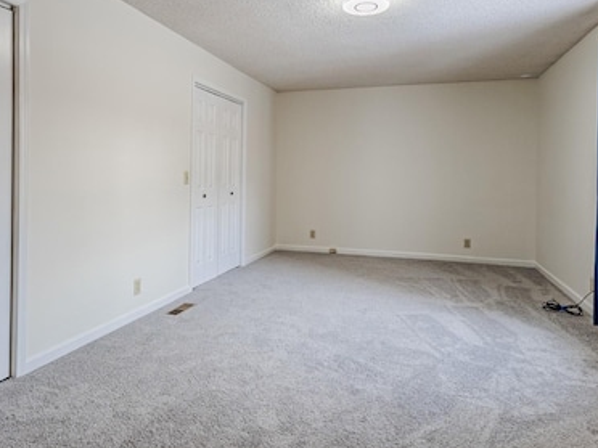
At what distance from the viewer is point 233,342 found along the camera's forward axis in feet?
11.0

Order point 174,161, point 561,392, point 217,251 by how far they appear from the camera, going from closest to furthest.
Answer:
point 561,392 → point 174,161 → point 217,251

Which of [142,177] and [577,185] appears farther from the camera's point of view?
[577,185]

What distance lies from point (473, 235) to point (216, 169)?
12.2 feet

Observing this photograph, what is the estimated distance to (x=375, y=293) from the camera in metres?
4.86

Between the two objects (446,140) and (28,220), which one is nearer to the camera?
(28,220)

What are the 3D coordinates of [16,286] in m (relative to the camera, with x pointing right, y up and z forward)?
(-1.64, -0.36, 2.61)

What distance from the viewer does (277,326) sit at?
374 centimetres

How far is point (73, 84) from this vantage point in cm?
289

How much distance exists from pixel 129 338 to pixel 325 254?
4.03 meters

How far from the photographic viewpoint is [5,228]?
2521 mm

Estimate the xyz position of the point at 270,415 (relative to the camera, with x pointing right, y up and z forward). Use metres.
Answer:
(-0.15, -0.94, 2.39)

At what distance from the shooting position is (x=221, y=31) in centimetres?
407

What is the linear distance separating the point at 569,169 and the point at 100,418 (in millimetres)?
4733

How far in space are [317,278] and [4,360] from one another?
11.1 ft

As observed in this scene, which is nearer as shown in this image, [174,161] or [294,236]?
[174,161]

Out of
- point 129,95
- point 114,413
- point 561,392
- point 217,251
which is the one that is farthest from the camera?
point 217,251

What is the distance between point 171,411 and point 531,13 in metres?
3.87

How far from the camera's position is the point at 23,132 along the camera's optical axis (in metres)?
2.53

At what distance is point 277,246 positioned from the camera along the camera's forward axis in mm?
7381

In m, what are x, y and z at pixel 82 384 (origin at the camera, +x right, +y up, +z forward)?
(-1.22, -0.90, 2.61)

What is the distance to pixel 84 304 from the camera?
316cm

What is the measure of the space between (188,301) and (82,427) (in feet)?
7.12
